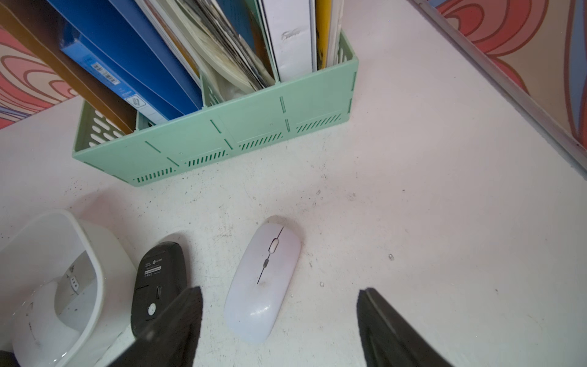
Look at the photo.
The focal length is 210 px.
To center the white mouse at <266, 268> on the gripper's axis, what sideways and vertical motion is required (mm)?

It's 20 millimeters left and 82 millimeters down in the gripper's frame.

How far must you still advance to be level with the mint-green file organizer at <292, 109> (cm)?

Something like 19.0 centimeters.

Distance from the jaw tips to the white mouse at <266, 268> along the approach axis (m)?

0.092 meters or so.

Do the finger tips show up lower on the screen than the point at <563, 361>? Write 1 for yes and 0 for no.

0.

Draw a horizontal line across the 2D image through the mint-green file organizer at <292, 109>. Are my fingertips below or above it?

The fingertips appear below the mint-green file organizer at <292, 109> in the 2D image.

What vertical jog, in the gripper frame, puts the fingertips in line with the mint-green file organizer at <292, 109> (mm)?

Move the gripper 53 millimeters up.

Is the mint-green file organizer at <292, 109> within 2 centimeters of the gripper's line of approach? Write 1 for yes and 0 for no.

0

